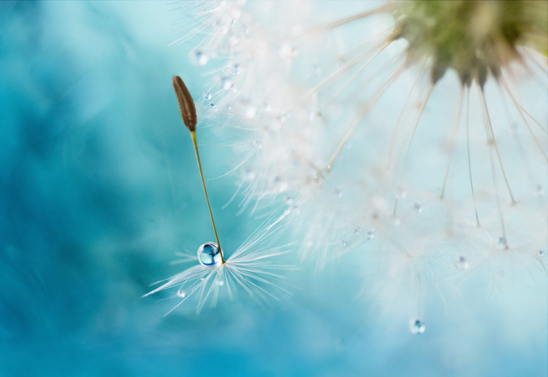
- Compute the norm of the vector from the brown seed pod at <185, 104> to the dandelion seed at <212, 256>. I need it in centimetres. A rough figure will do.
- 1 cm
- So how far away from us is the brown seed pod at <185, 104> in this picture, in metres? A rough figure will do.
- 0.03 m
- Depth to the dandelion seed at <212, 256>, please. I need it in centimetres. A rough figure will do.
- 3 cm
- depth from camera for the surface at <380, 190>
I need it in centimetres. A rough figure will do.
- 3 cm
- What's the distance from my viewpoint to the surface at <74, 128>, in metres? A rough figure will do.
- 0.04 m
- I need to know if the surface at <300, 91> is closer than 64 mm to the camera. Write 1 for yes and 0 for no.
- 1
